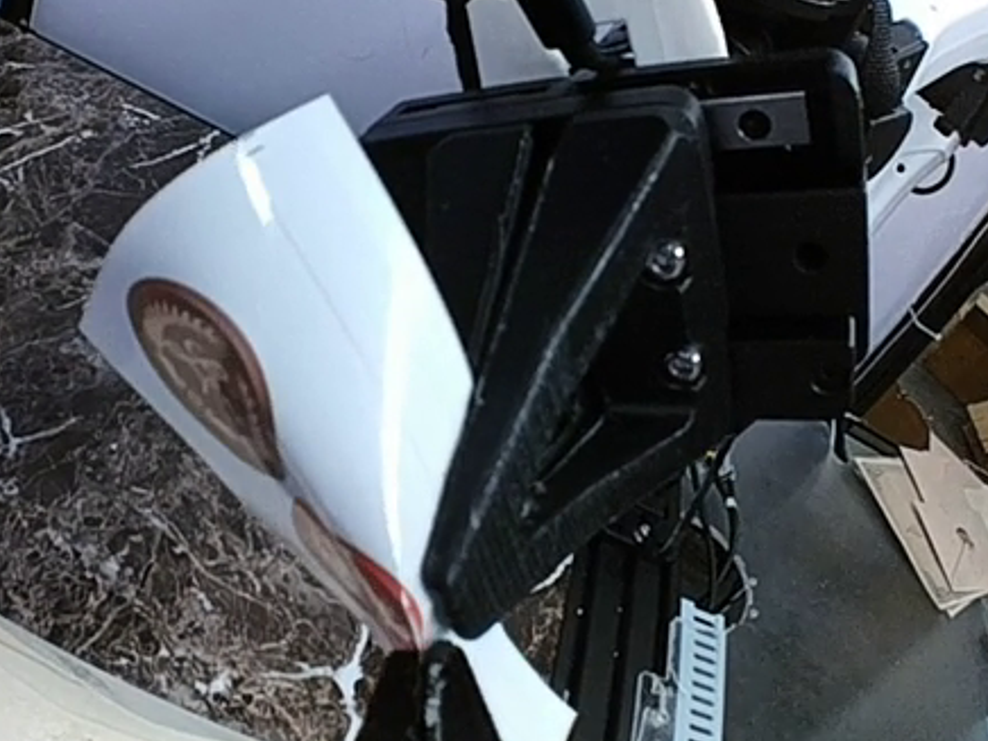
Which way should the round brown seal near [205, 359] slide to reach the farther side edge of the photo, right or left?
right
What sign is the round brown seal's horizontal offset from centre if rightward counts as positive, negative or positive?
negative
